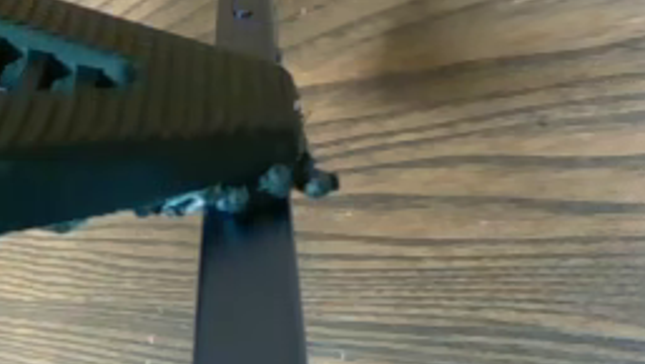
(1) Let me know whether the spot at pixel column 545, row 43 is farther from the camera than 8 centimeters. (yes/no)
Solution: Yes
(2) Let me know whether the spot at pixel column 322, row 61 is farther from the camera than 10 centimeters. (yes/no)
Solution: Yes
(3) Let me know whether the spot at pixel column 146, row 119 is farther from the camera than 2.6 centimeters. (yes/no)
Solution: Yes
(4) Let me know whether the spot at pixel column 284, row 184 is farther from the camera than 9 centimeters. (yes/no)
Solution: No
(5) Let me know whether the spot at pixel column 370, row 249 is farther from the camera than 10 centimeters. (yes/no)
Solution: Yes
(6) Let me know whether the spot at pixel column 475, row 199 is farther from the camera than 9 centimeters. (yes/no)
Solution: Yes
